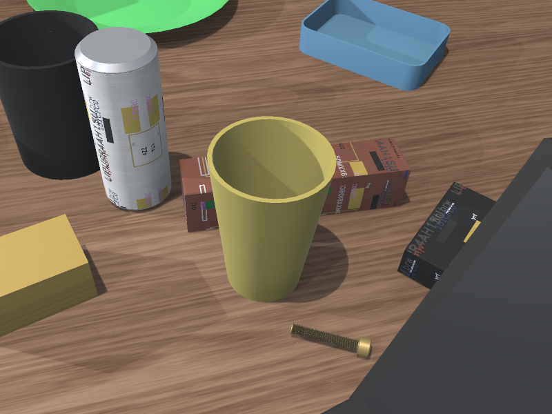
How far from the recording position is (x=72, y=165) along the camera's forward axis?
0.463 metres

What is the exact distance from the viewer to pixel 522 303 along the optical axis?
0.818 feet

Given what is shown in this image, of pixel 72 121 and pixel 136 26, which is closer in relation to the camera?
pixel 72 121

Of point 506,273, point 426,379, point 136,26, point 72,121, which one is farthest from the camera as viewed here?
point 136,26

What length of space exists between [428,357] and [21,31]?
1.263 ft

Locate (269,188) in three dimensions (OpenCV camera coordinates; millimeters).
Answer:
(-5, -13, 398)

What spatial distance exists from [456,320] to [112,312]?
0.749 ft

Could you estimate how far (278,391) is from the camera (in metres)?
0.356

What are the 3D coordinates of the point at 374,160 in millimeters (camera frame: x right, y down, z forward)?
(77, -37, 447)

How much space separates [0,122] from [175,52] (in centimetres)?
19.3

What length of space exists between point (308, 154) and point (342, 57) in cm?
27.2

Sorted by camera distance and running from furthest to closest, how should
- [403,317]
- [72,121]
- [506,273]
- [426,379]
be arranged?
1. [72,121]
2. [403,317]
3. [426,379]
4. [506,273]

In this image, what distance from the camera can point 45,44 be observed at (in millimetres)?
466

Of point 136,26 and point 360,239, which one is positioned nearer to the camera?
point 360,239

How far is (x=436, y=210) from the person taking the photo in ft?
1.427

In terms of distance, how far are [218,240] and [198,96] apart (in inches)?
7.33

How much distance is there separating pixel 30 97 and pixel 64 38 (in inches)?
3.12

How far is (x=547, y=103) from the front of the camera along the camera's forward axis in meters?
0.589

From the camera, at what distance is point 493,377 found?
0.864ft

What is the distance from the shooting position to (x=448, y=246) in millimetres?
411

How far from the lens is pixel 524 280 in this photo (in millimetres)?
248

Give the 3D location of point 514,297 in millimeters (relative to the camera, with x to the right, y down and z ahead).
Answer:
(105, 40, 252)
